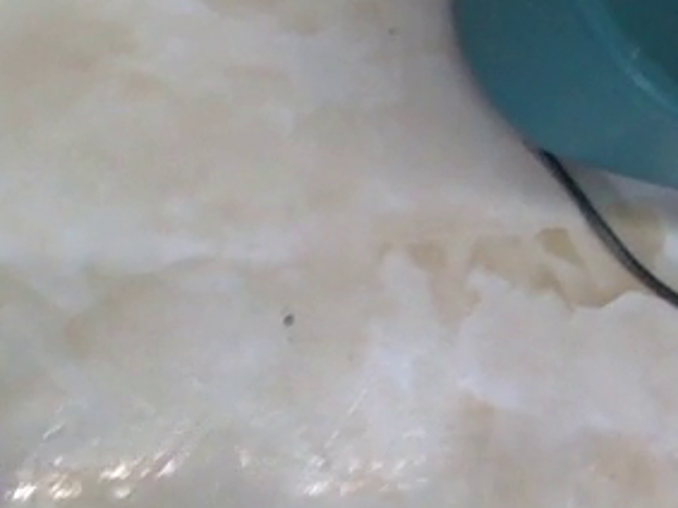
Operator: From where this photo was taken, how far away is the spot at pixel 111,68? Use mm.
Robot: 199 mm
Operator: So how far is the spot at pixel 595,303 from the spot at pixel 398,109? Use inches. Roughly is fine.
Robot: 3 in
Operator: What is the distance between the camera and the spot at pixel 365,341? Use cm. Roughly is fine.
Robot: 21 cm
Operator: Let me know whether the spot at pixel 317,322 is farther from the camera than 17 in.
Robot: no
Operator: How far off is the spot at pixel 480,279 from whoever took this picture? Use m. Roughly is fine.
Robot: 0.22 m
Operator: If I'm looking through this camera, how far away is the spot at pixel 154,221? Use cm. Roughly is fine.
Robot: 20 cm
